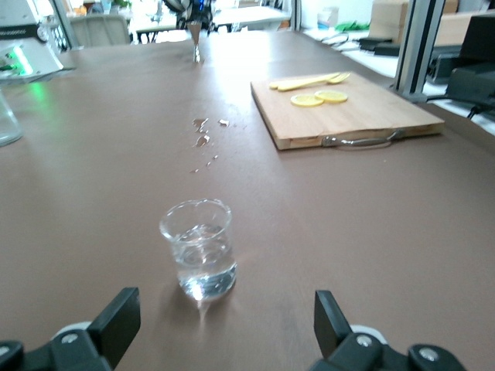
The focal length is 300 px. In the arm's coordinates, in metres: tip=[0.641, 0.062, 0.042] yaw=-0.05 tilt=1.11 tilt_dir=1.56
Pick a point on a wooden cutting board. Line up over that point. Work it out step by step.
Wooden cutting board: pixel (373, 112)
Going straight down, the gripper lands at: (238, 343)
Offset right in the image ≈ 0.208 m
Offset up in the image ≈ 0.347 m
Image right, in the arm's axes = (cos(yaw), sin(yaw)) = (cos(-0.05), sin(-0.05)) = (0.999, -0.050)
Image up, in the arm's axes = (-sin(yaw), cos(yaw)) = (0.050, 0.999)
Move = offset right * image right + offset up * image up = 0.208 * (0.999, -0.050) + 0.347 * (0.050, 0.999) = (0.225, 0.336) m
New position = tip + move = (0.641, 0.062) + (0.225, 0.336) = (0.866, 0.398) m
Distance to move = sqrt(0.225^2 + 0.336^2) = 0.404 m
Lined up before the move (within 0.02 m)? 0.404 >= 0.02, so no
